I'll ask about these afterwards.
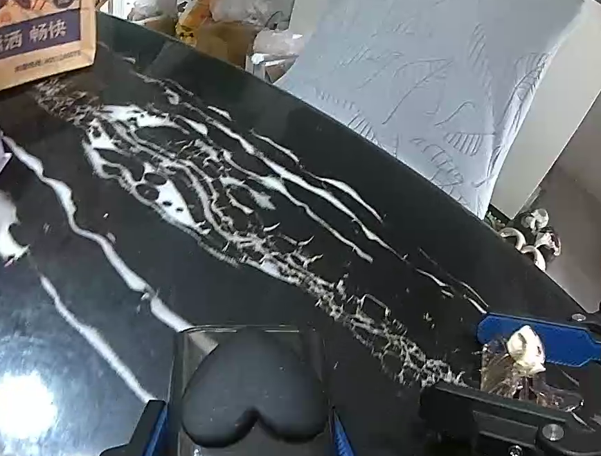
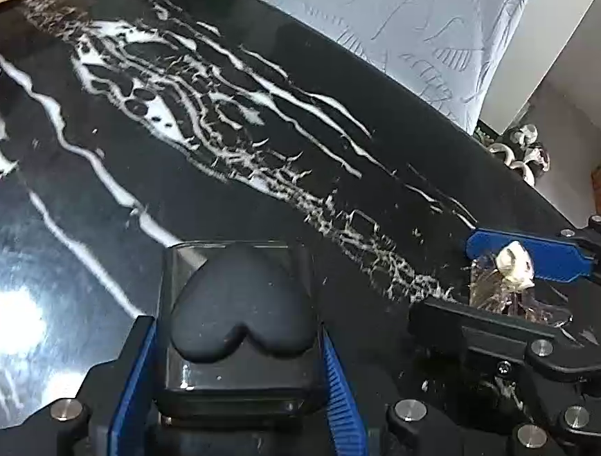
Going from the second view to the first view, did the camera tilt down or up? up
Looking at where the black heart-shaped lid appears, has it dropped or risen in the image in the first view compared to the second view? dropped
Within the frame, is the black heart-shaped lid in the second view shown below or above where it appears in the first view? above
